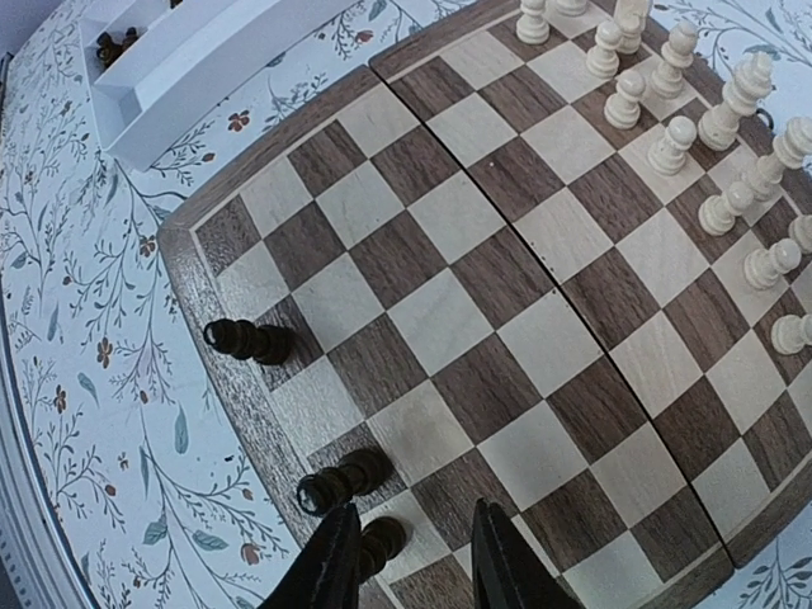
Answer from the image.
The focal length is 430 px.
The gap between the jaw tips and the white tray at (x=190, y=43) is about 356 millimeters.
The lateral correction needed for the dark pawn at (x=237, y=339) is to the left.
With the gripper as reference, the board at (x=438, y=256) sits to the right.
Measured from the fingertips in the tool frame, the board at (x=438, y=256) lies 11 millimeters to the right, 32 millimeters up and 96 millimeters forward.
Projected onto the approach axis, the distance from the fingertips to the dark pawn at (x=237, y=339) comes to 59 millimeters.
